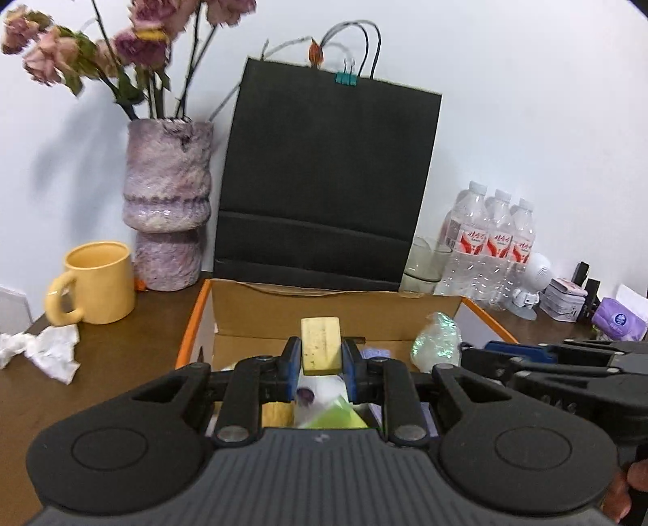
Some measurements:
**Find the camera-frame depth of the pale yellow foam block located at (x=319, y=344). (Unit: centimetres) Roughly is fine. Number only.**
14

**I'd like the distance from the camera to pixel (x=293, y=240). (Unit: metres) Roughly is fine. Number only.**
0.38

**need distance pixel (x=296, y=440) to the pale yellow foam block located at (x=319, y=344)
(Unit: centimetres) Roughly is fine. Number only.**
8

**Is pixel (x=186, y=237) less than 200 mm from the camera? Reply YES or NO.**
NO

